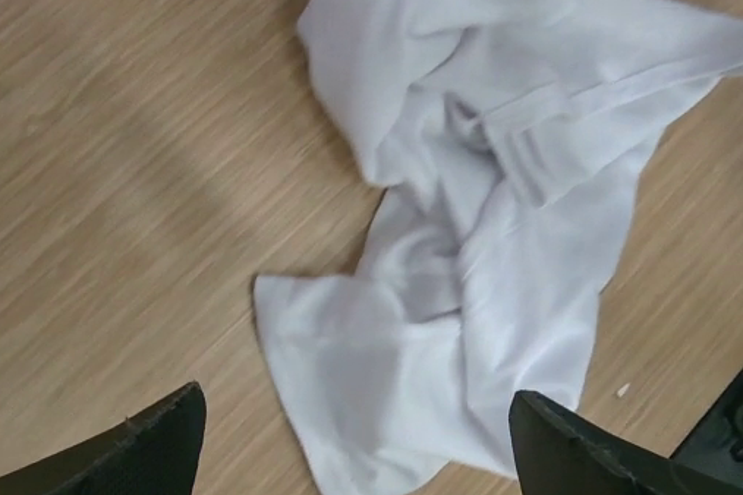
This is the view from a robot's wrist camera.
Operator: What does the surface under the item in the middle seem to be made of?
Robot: It looks like wood or a wood-effect laminate.
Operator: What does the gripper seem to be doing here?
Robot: Probably picking up or folding fabric
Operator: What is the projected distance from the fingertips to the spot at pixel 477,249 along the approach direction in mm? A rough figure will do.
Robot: 117 millimeters
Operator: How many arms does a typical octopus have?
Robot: Eight arms
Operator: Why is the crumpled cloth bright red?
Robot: The crumpled cloth isn't red; it's white.
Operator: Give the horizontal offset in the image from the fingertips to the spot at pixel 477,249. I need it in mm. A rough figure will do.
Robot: right: 52 millimeters
